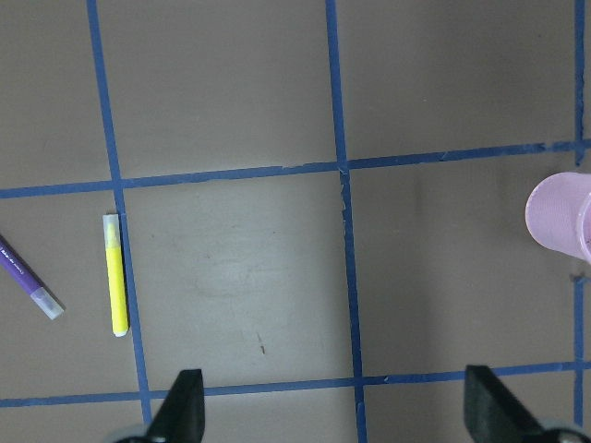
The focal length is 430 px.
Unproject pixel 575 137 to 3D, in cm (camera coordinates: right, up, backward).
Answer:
(28.4, 8.7, -43.6)

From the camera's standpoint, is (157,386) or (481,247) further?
(157,386)

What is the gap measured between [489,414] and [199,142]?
0.386 metres

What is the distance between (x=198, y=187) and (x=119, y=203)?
87 mm

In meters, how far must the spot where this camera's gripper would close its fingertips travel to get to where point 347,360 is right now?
0.330

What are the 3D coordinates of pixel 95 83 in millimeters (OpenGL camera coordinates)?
(-210, 145, -443)

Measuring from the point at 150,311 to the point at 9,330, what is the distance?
0.535 ft

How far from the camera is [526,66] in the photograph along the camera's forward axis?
42.9 centimetres

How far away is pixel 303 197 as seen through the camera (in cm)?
45.2

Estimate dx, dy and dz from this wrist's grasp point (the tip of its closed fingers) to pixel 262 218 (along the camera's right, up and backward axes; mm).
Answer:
(-50, 63, -296)

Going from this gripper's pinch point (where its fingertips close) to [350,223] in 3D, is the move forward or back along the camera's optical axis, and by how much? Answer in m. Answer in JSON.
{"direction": "forward", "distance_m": 0.294}

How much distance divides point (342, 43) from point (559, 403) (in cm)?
45.5

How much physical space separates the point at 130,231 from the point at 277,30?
0.852 ft

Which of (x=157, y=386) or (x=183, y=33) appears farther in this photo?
(x=157, y=386)

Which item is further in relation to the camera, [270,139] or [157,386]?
[157,386]

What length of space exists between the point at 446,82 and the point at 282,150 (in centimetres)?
18.0

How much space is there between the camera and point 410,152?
1.454 ft

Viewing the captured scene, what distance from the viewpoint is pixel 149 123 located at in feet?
1.466

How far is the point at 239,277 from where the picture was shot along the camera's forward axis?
46.5 centimetres

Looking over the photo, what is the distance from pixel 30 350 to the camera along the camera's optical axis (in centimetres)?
48.2

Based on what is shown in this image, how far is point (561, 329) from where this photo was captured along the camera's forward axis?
0.462 meters

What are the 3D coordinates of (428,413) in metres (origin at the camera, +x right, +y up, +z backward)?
(0.147, -0.214, -0.479)

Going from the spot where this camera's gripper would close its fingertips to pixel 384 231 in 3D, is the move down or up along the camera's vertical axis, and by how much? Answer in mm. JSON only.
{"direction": "up", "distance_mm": 49}

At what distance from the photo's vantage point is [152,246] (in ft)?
1.520

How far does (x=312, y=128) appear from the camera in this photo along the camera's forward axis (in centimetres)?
44.3
